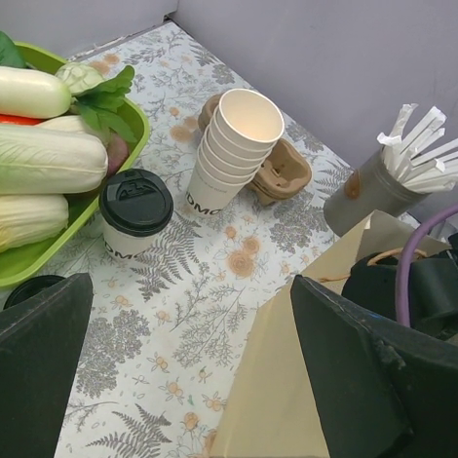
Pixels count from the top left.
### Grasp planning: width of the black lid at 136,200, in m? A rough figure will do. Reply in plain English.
A grasp on the black lid at 136,200 requires a jaw opening of about 0.09 m.

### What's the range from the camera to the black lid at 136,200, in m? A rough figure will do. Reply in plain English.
From the lens, the black lid at 136,200 is about 0.46 m away.

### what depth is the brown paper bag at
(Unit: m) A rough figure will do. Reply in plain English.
The camera sees the brown paper bag at a depth of 0.35 m.

